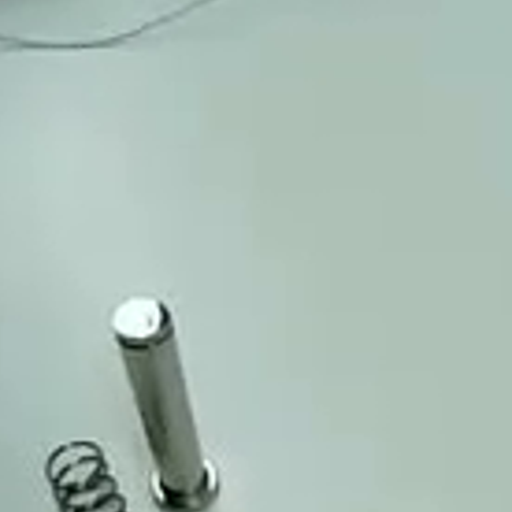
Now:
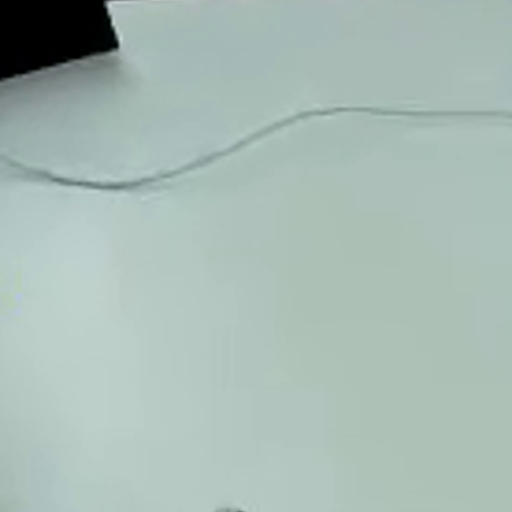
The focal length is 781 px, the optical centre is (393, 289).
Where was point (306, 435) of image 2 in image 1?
[276, 262]
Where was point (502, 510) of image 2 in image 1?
[496, 332]
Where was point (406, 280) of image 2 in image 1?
[395, 108]
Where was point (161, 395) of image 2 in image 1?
[123, 232]
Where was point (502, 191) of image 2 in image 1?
[504, 25]
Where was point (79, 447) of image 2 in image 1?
[33, 289]
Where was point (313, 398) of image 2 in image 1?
[287, 225]
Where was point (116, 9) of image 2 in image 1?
out of view
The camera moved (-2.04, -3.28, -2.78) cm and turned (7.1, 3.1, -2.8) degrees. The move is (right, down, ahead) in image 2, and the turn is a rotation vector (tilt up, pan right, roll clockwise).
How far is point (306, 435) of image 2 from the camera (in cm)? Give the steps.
In image 1: (276, 262)
Lens distortion: small
Corrected for the turn = (276, 262) rotated by (-7.1, -3.1, 2.8) degrees = (231, 352)
Shift in y = 352 - 435 = -83 px
Pixels from centre = 352 - 289 = 63 px
Depth = (focal length × move down - pixels from centre × move ahead) / shift = (781 × (-3.28) - 63 × (-2.78)) / (-83) = (-2561.68 - (-175.14)) / (-83) = -2386.54 / (-83) = 28.8 cm
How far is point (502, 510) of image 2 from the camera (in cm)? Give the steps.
In image 1: (496, 332)
Lens distortion: too large to triangulate
Estimated depth ≈ 25.9 cm
